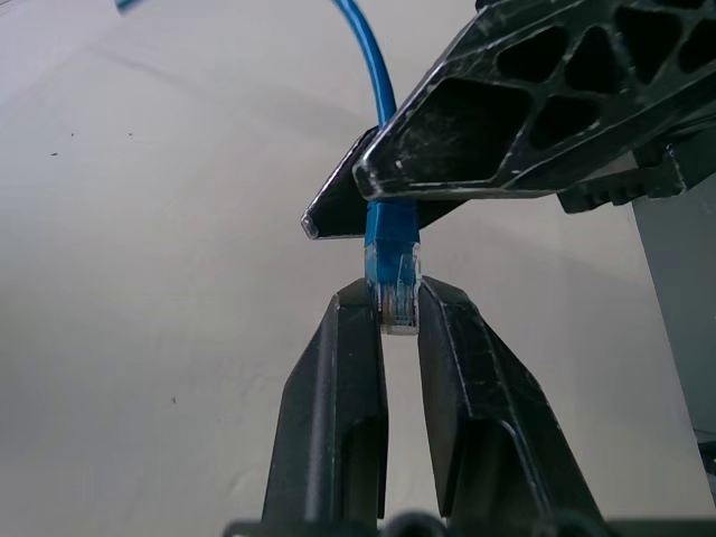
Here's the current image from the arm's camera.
Seen from the camera, of the spot at (460, 418) and the spot at (140, 124) the further one is the spot at (140, 124).
From the look of it, the spot at (668, 151) is 9.0 cm from the camera.
From where the picture was taken, the spot at (159, 361) is about 16.3 cm away.
The spot at (236, 374) has a depth from the camera of 16.5 cm.
From where the picture was taken, the spot at (612, 96) is about 6.7 cm away.
The spot at (369, 365) has a depth from the camera of 6.7 cm.
